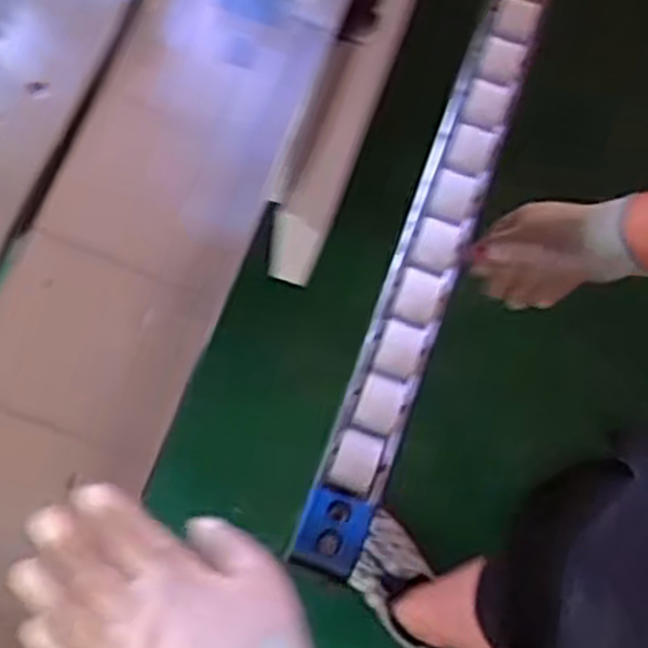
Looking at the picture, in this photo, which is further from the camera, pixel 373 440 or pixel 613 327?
pixel 613 327

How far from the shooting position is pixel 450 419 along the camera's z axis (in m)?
1.63

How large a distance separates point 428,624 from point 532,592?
58.7 cm

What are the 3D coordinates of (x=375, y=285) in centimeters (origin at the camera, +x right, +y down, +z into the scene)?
(8.8, -7.0, 167.1)

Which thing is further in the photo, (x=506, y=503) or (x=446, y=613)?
(x=506, y=503)

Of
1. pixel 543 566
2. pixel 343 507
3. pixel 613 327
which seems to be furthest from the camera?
pixel 613 327

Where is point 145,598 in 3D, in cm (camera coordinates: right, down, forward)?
(-9.6, 14.6, 51.1)

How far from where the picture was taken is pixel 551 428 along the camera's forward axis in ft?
5.35

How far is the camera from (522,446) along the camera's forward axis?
1.63 metres

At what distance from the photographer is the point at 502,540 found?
1643 millimetres

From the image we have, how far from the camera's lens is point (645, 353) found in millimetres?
1601

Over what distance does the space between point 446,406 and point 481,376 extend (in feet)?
0.26

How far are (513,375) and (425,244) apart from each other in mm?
1023

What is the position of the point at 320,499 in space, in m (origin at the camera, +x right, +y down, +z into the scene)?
(-0.003, 0.106, 0.584)

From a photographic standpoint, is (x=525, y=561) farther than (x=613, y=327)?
No

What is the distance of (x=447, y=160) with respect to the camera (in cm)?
65.1

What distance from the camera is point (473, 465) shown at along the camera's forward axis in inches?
64.59

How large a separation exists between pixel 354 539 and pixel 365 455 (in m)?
0.05

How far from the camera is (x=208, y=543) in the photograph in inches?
21.28

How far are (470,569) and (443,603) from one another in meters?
0.10

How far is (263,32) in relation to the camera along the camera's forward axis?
3.286 ft

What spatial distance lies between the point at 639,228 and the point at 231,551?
36.0 centimetres

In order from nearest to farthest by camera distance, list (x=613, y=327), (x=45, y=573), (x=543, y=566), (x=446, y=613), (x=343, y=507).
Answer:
(x=45, y=573)
(x=343, y=507)
(x=543, y=566)
(x=446, y=613)
(x=613, y=327)
